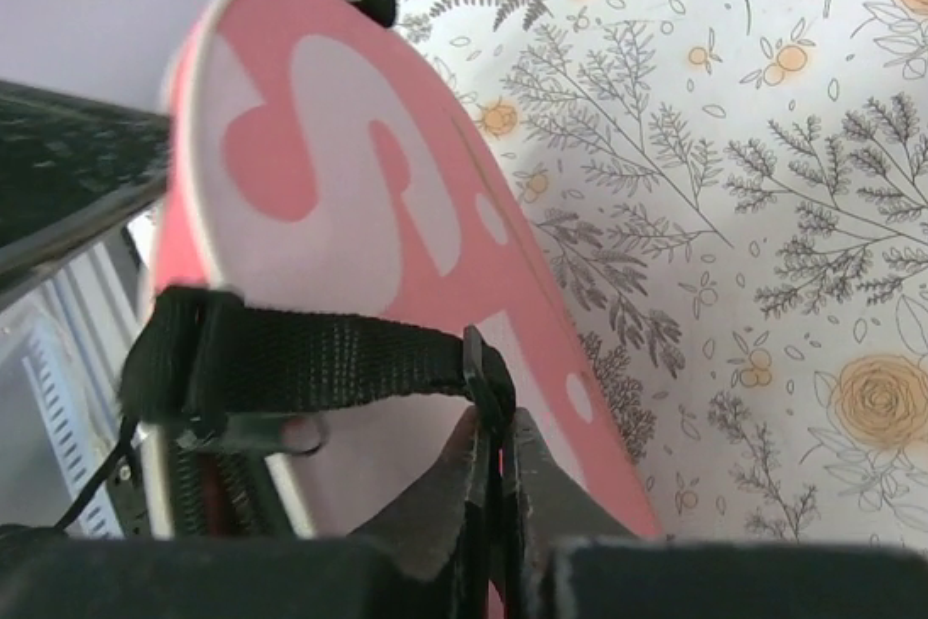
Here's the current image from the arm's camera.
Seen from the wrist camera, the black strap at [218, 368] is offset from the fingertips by 4.6 cm left.
